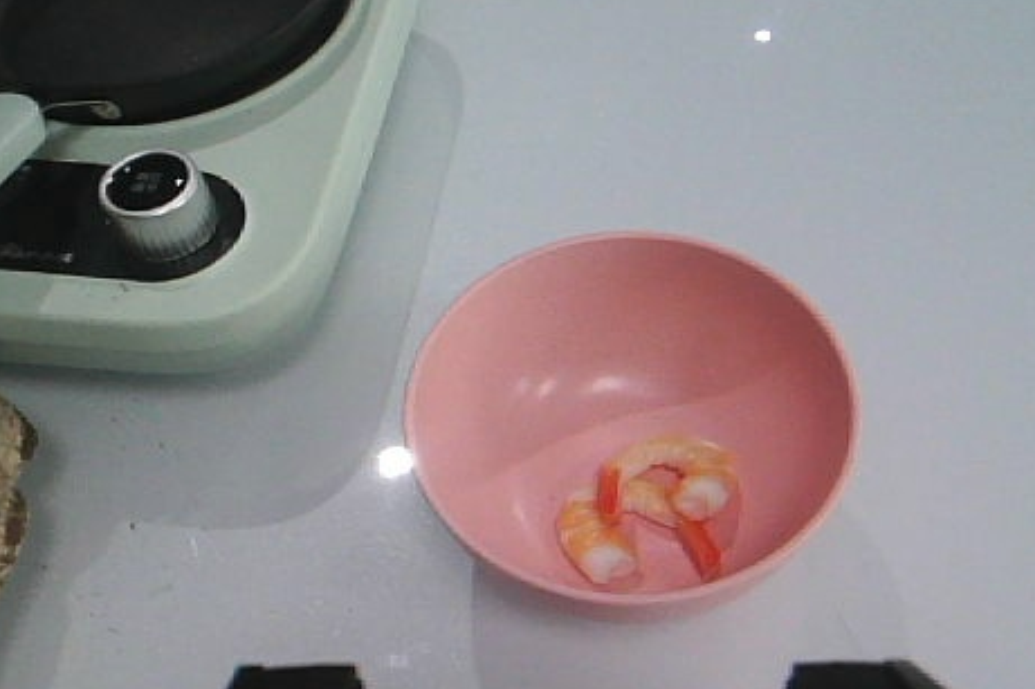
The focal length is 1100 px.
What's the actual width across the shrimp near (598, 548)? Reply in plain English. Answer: Around 0.7 inches across.
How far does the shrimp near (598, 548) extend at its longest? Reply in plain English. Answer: Roughly 1.2 inches.
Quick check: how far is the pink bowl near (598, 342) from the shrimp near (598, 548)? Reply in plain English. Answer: Approximately 2.8 inches.
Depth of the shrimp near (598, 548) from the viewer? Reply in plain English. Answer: 13.8 inches.
